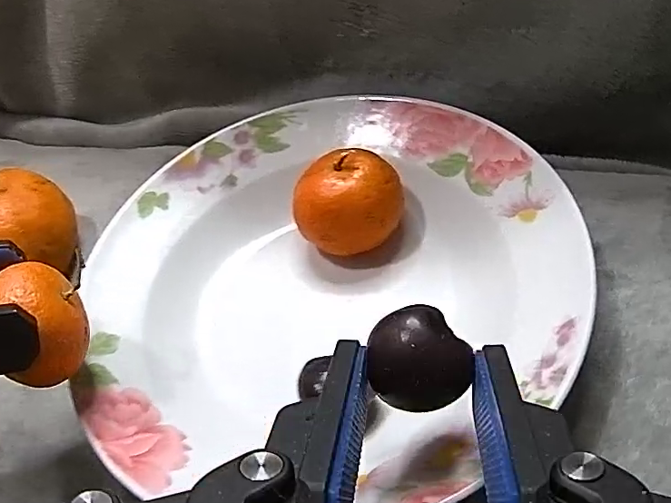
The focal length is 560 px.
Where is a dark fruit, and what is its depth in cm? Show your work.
Position in the image: (421, 368)
Edges: (381, 319), (450, 402)
Apparent size = √((450 - 381)² + (402 - 319)²) = 108 px
Actual size ≈ 2.3 cm
Depth = focal length · actual size / apparent size = 560 · 2.3 / 108 = 11.9 cm
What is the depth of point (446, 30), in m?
0.218
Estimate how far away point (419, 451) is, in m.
0.139
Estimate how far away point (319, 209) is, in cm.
19.2
